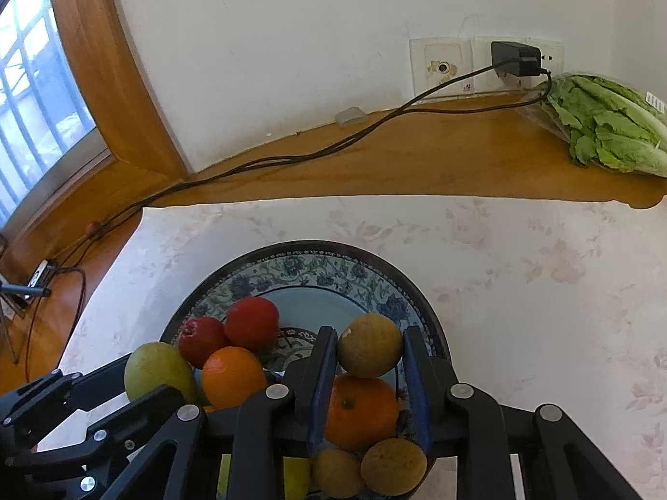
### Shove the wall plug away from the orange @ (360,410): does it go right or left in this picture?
right

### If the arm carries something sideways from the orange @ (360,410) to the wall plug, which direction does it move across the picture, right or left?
right

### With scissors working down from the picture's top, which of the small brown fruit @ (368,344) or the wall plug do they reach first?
the wall plug

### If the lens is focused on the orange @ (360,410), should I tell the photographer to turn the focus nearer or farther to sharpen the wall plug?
farther

